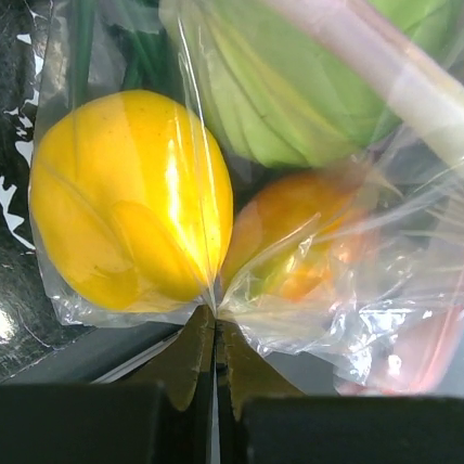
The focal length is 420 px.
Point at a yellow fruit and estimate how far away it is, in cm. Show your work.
Position in the image: (131, 190)
Opposite edges: (131, 91), (131, 311)
Apparent size = 311 − 91 = 220 px
Real size ≈ 7.1 cm
Distance = focal length × real size ÷ apparent size = 420 × 7.1 ÷ 220 = 13.6 cm
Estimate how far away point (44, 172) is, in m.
0.135
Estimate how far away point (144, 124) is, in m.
0.128
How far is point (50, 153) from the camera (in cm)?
13.3
